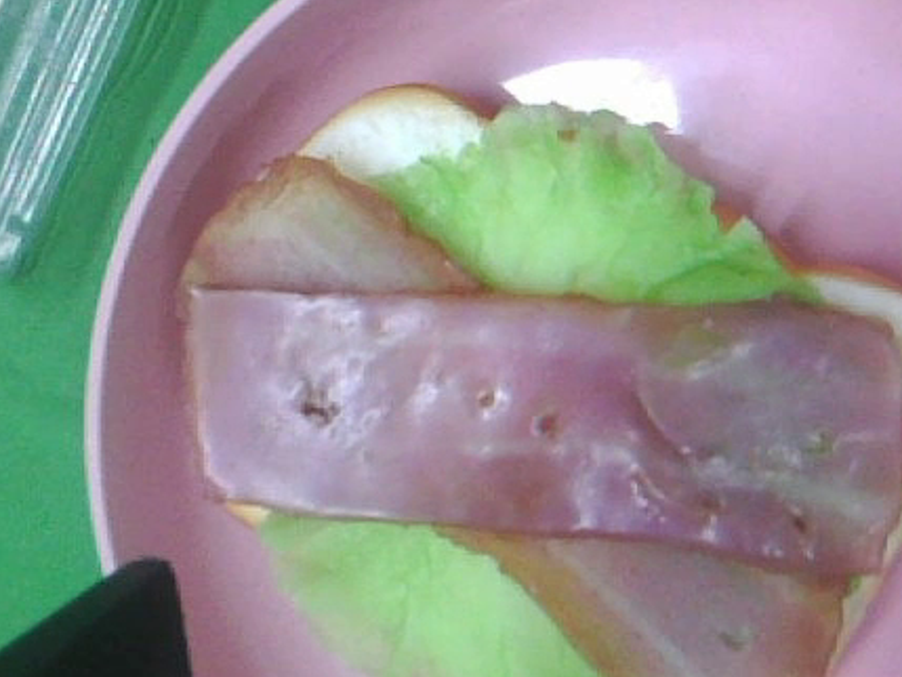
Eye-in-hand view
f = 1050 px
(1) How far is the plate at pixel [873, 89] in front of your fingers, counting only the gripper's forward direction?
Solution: 0.088 m.
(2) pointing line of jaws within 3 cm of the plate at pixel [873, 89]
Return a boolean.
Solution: False
